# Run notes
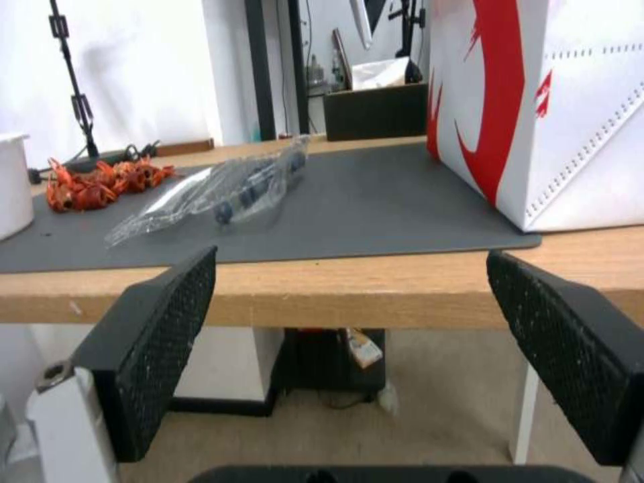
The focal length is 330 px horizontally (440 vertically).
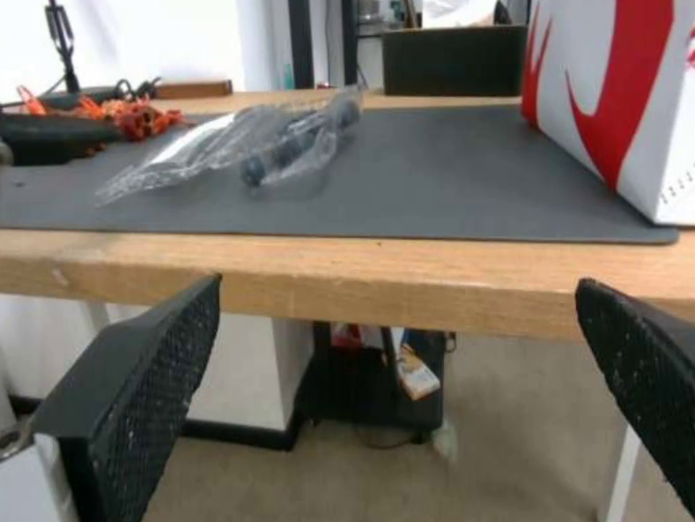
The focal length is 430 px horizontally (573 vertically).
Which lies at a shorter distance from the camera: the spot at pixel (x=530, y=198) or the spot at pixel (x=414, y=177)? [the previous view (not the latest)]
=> spot at pixel (x=530, y=198)
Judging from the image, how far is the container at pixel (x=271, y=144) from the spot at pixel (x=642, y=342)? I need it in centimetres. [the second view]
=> 31.2
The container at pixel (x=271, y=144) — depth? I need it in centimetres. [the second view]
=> 36.2
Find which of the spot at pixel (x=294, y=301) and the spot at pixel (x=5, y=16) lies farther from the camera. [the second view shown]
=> spot at pixel (x=5, y=16)
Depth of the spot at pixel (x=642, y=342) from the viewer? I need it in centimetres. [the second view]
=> 9.0
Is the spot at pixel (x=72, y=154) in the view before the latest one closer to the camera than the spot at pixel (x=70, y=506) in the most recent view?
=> no
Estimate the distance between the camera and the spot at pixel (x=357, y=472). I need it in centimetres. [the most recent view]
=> 112.7
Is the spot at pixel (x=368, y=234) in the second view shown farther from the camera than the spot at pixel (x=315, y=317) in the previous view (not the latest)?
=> yes
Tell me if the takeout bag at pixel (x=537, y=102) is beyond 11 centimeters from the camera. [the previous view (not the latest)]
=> yes
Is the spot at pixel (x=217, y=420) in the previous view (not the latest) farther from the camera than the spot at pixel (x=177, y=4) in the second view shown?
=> yes
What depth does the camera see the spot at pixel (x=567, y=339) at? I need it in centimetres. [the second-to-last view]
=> 8.1
